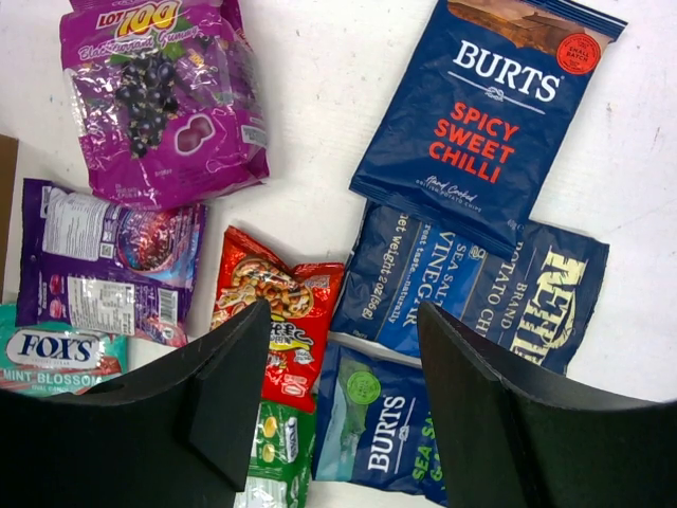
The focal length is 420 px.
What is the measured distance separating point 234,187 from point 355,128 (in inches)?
4.37

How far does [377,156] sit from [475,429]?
256mm

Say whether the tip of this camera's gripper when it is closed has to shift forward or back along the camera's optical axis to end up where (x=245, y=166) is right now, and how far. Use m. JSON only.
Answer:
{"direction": "forward", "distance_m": 0.157}

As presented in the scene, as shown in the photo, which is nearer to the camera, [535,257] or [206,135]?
[206,135]

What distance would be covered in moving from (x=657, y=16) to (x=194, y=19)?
0.34 m

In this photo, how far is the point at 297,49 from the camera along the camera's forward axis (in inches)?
13.39

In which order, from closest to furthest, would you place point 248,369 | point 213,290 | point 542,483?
point 542,483 → point 248,369 → point 213,290

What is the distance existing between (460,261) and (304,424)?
0.660ft

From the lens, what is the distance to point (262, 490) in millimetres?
390

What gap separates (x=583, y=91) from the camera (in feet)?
0.98

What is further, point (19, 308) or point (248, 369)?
point (19, 308)

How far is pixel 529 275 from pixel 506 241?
2.08 inches

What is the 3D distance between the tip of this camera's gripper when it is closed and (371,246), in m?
0.19

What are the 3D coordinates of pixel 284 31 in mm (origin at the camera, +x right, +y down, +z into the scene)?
(-52, -188, 339)

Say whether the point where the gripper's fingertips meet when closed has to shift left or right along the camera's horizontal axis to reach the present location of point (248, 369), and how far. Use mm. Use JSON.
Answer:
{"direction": "left", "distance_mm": 26}

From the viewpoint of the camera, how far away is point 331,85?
0.34 m

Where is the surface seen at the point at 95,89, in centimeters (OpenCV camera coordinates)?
(-18.8, -12.8, 30.7)

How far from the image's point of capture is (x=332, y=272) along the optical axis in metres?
0.34

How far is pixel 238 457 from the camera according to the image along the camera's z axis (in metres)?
0.11

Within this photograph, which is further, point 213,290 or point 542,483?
point 213,290

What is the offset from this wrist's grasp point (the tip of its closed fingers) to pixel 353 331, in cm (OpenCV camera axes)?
(0.7, 4.3, 20.7)

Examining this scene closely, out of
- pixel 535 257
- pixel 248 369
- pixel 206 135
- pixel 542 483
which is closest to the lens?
pixel 542 483

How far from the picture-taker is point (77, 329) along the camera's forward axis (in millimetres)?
382

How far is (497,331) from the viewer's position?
1.153ft

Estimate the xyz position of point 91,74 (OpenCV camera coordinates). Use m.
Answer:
(-0.190, -0.138, 0.305)

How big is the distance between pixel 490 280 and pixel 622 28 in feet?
0.69

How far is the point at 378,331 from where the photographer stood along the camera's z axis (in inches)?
13.90
